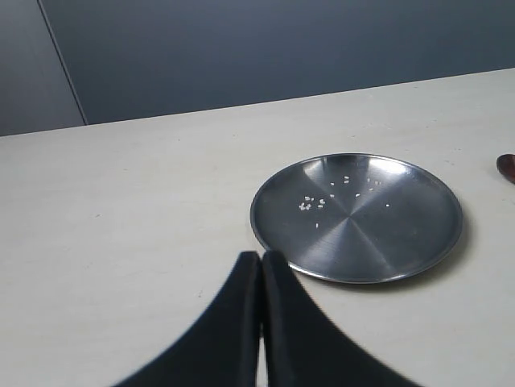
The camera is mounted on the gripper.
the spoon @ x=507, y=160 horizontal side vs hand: Right.
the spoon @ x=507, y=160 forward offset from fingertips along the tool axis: 12.4 inches.
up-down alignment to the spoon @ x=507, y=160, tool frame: Down 2.6 inches.
